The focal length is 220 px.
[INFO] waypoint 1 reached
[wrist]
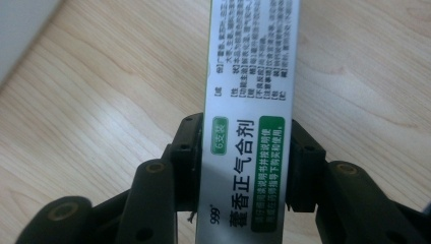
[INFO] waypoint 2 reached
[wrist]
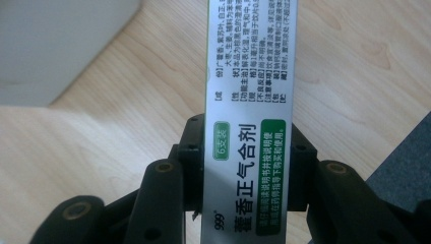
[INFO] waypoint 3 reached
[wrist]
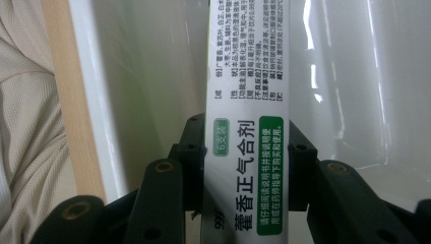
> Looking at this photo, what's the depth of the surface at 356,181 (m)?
about 0.066 m
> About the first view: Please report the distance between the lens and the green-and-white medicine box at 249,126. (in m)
about 0.074 m
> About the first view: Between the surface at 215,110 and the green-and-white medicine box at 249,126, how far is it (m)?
about 0.013 m
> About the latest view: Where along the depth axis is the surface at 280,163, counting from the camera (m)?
about 0.074 m
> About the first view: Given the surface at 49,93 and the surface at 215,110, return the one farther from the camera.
the surface at 49,93
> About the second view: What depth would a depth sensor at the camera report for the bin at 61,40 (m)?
about 0.177 m
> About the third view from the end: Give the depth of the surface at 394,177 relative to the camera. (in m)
about 0.157 m
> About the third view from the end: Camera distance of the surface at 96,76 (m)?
about 0.163 m
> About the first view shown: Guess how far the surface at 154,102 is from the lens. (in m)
about 0.162 m
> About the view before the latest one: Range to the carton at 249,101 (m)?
about 0.072 m
